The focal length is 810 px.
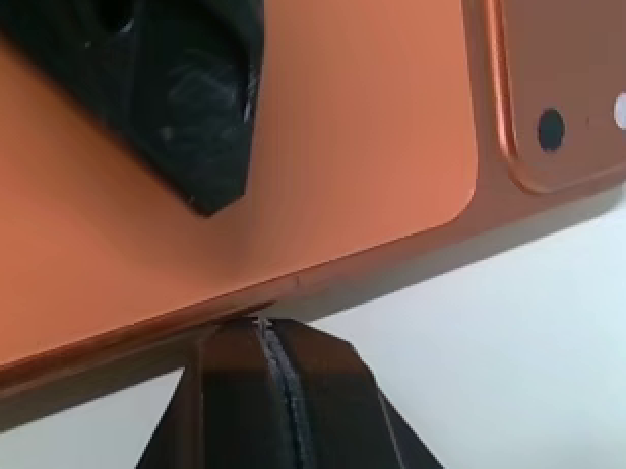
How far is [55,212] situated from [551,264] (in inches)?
3.83

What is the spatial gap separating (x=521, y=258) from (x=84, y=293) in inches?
3.41

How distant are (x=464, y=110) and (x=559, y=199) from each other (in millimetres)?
30

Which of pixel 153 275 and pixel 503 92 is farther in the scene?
pixel 503 92

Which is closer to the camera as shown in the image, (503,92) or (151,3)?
(151,3)

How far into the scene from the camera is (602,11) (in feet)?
0.483

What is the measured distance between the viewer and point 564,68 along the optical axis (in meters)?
0.143

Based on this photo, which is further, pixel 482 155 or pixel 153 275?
pixel 482 155

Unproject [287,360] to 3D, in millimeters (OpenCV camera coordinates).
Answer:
(-3, 12, 79)

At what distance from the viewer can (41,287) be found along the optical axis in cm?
8.4

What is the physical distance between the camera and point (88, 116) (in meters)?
0.087

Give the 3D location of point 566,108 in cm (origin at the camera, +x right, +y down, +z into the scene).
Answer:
(4.2, -2.1, 14.5)

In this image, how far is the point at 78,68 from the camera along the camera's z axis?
75 mm

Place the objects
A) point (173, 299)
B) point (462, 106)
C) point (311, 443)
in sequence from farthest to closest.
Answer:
point (462, 106) → point (173, 299) → point (311, 443)

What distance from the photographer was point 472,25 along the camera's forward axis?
0.129 meters

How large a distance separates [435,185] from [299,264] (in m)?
0.029

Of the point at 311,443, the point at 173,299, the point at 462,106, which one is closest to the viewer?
the point at 311,443

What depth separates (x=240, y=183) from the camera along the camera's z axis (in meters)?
0.089

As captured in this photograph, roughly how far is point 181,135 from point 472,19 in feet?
0.210

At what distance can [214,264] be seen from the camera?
97 mm

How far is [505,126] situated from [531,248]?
0.026m

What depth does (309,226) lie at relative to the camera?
108 mm

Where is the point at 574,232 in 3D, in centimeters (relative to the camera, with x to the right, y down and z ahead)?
(4.8, 0.0, 15.9)
